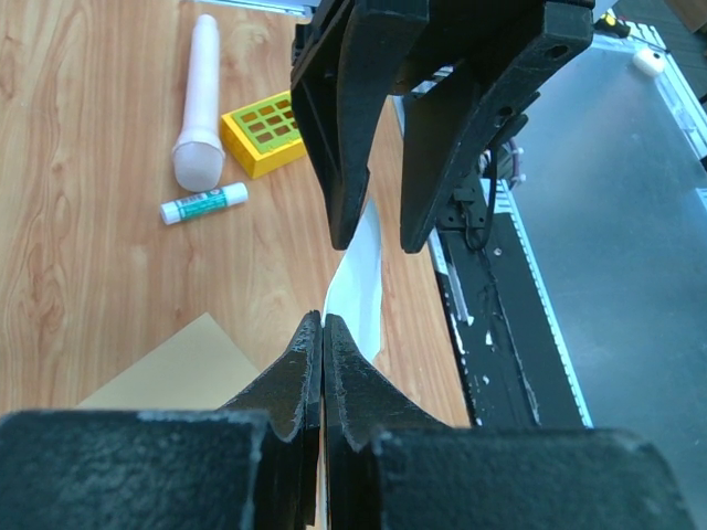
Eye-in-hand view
From this vantage point, how far off is the point at column 220, row 341?
(1) 409 millimeters
(2) 206 millimeters
-> 1
Distance between the point at column 220, row 341 and the point at column 214, row 149 please
(1) 316 millimeters
(2) 558 millimeters
(3) 178 millimeters
-> 3
Is the point at column 274, row 396 nearer to the camera than the point at column 107, row 283, or the other way round?
(1) the point at column 107, row 283
(2) the point at column 274, row 396
-> 2
What distance separates the point at column 704, row 65 from the camera?
(1) 2645 millimeters
(2) 4653 millimeters
-> 1
The point at column 171, row 99: less than 260 millimeters from camera?
(1) No
(2) Yes
-> 1
